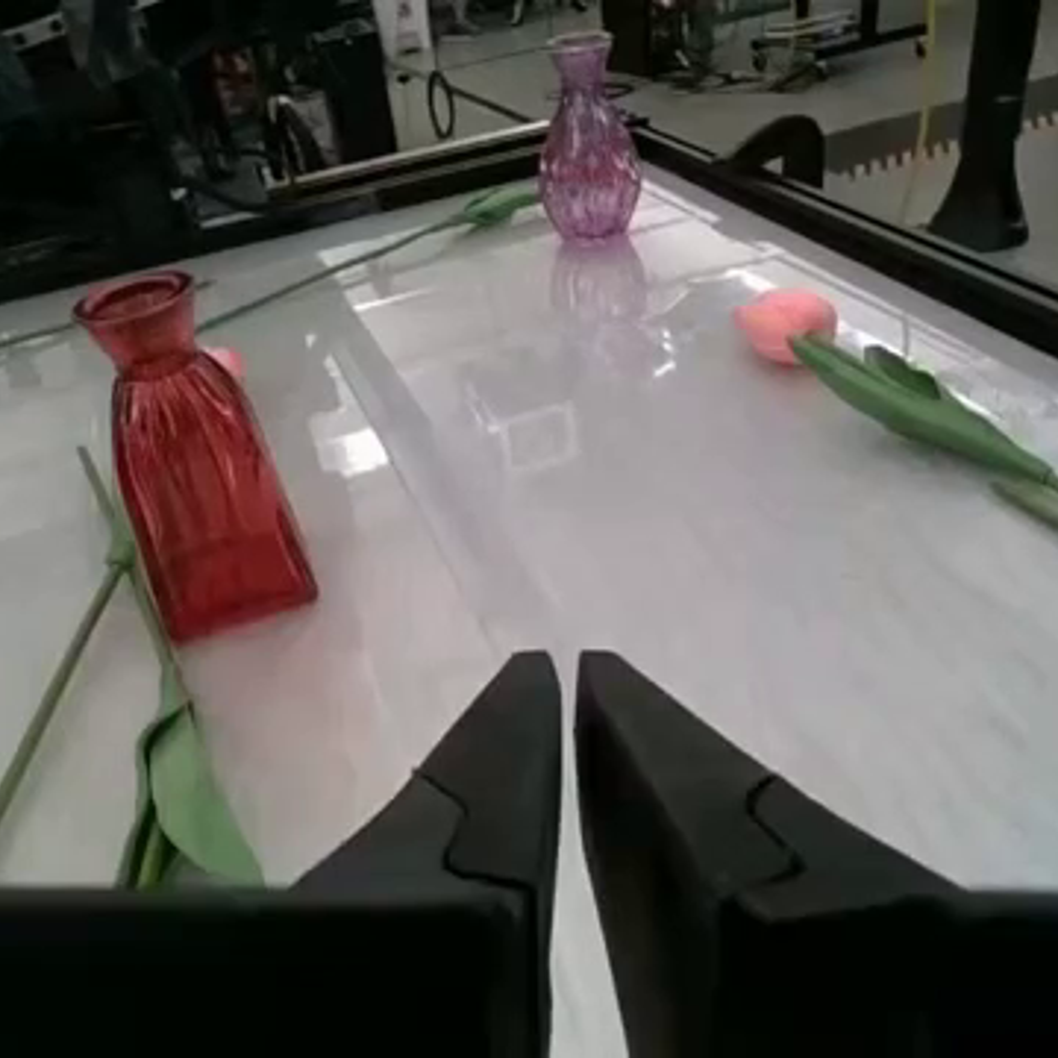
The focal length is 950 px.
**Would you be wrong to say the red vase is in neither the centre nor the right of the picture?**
No.

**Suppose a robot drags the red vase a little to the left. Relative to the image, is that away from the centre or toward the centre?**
Away from the centre.

